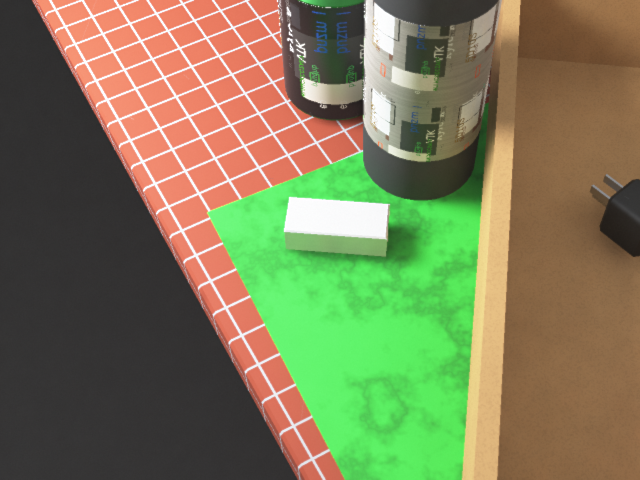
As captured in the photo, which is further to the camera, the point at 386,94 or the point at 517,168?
the point at 517,168

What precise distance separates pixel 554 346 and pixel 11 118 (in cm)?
131.1

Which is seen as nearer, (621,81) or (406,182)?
(406,182)

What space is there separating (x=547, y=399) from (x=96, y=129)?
123.5 cm

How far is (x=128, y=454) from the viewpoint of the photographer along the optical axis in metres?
1.275

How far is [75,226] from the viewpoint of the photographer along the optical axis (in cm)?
149.9

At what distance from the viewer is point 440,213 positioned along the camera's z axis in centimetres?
60.9

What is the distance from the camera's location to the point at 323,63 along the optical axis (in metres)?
0.611

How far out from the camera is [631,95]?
25.98 inches

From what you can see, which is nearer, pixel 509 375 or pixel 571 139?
pixel 509 375

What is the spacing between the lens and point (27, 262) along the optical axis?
1.462 metres

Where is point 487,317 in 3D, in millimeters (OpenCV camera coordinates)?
(85, 39, 478)

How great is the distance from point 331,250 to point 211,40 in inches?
8.53

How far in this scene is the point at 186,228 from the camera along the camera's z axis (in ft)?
2.001

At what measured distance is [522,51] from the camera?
67.9 centimetres

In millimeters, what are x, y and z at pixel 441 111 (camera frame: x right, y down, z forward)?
(71, -75, 547)

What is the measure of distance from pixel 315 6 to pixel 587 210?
216mm
